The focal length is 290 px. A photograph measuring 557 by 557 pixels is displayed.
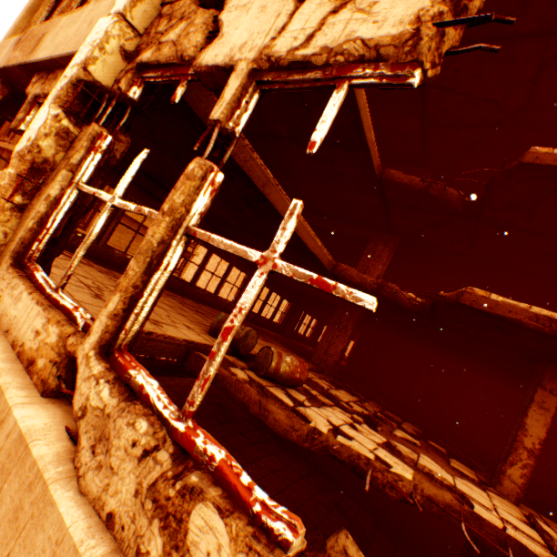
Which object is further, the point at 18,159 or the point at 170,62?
the point at 18,159

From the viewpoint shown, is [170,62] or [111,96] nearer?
[170,62]

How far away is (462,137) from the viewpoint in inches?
369

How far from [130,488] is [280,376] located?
4.17m

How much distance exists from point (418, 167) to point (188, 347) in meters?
11.3

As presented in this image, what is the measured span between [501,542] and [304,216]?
37.5 feet

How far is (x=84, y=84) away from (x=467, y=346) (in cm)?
977

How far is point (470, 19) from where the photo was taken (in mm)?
1153

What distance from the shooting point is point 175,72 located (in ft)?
7.22

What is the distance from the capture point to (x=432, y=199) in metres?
7.94

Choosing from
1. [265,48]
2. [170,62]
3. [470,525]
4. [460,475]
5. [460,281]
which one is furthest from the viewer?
[460,281]

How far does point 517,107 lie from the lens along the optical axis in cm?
772

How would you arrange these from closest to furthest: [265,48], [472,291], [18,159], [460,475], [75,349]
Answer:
[75,349] → [265,48] → [18,159] → [472,291] → [460,475]

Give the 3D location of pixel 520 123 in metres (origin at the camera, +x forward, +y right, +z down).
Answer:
(8.16, 6.67, -4.29)

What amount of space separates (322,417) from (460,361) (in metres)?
9.53

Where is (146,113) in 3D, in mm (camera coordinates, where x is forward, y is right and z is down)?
(4056, -1849, -2318)

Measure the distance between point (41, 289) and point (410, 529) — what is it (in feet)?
39.5

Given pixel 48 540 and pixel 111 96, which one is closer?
pixel 48 540

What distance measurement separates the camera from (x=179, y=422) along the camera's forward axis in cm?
115

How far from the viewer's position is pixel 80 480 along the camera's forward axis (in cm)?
114

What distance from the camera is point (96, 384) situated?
1.31 meters

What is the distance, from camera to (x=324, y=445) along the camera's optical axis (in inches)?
163

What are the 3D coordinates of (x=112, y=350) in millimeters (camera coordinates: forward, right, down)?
(1458, -841, 366)
